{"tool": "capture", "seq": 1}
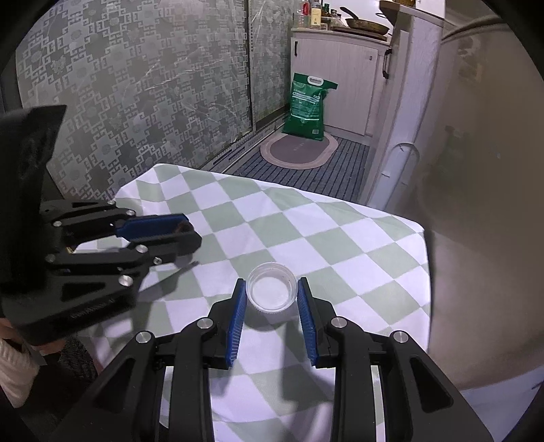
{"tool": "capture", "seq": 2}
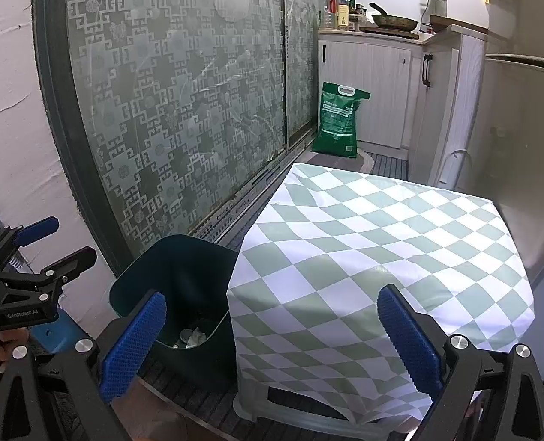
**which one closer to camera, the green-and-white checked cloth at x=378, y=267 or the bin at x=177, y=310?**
The green-and-white checked cloth

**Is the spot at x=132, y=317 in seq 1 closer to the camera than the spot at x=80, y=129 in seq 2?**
Yes

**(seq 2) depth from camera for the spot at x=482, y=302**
Approximately 17.2 cm

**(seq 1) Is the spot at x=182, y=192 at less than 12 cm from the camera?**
No

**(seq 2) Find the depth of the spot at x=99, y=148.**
Approximately 40.8 cm

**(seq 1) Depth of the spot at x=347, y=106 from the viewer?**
Approximately 107.7 cm

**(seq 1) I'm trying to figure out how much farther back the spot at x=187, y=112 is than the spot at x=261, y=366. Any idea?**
Approximately 50.1 cm

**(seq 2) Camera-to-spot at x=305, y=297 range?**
Approximately 21.4 cm

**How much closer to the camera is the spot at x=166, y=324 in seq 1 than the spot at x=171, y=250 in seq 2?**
41.6 cm

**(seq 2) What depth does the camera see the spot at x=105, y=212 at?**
Approximately 45.4 cm

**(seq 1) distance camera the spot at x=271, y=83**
Approximately 103.5 cm

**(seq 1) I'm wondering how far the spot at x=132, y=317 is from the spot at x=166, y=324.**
Approximately 2.9 cm

